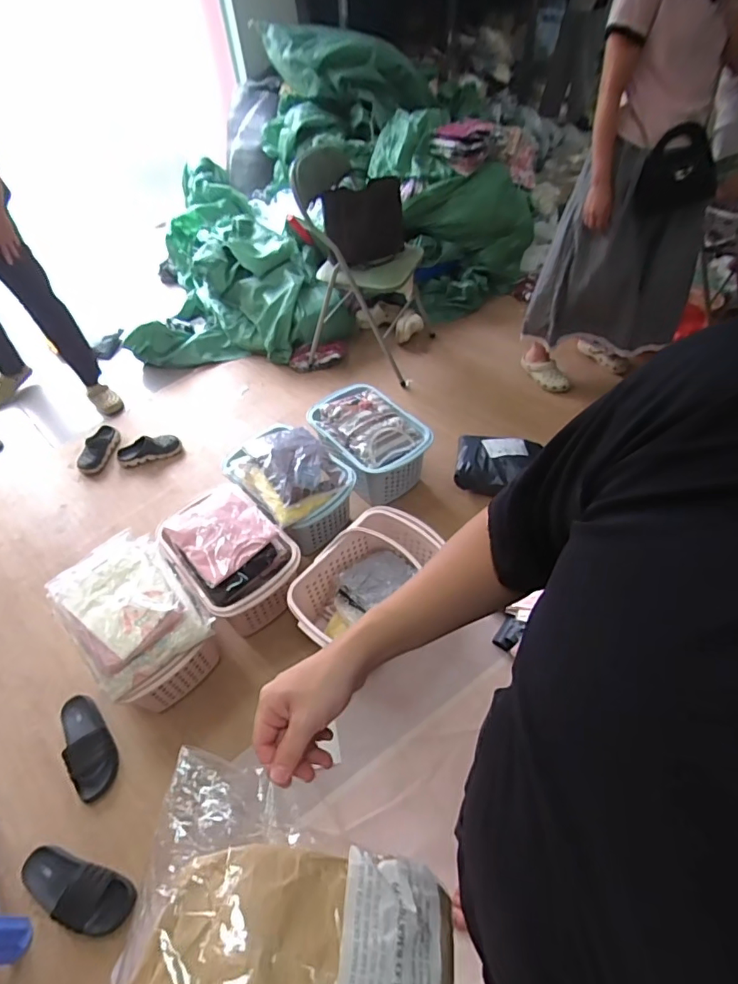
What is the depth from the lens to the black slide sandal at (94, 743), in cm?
134.0
